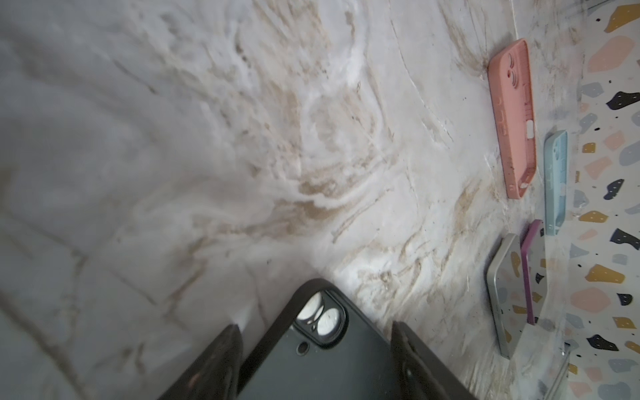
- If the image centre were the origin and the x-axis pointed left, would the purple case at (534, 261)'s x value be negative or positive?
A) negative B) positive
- A)
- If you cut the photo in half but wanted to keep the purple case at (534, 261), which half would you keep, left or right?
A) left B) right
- B)
